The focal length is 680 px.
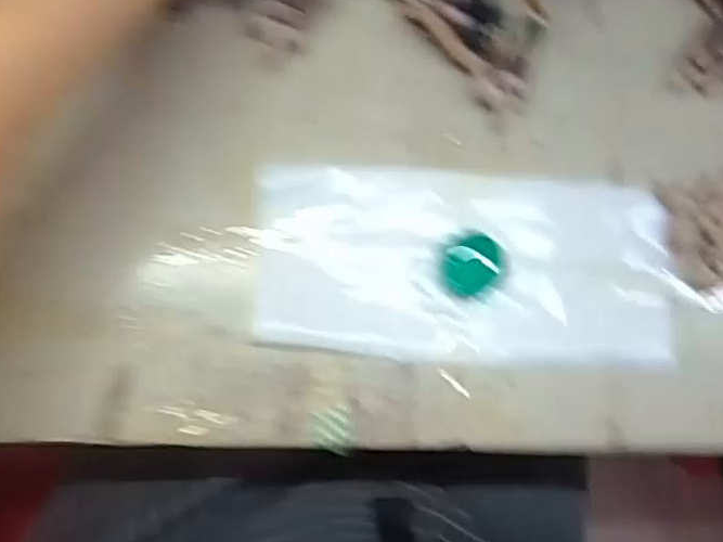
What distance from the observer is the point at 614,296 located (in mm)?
349

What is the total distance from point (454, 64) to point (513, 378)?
16.4 centimetres

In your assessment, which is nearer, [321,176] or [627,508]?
[321,176]

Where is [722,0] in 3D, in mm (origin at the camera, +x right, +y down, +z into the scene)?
(201, -151, 361)

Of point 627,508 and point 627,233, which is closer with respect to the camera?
point 627,233

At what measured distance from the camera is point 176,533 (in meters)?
0.445

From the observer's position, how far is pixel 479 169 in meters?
0.353

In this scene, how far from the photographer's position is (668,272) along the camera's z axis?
34.7 centimetres

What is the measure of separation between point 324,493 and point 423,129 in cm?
25.4

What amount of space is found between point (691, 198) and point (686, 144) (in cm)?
3.1

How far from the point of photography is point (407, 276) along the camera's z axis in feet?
1.121

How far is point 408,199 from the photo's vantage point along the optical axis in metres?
0.349

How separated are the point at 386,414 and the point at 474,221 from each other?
0.355 ft

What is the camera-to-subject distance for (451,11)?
0.349m

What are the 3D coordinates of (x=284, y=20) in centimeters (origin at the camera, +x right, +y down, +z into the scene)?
(-3.7, -12.4, 34.5)

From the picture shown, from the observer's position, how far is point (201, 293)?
339 millimetres

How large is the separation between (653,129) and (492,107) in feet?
0.294

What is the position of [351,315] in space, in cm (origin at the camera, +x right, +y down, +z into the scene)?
(-0.4, 2.2, 33.9)

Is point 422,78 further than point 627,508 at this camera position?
No

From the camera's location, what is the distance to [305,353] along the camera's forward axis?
0.338 m

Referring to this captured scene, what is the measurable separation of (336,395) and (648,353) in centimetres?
16.5
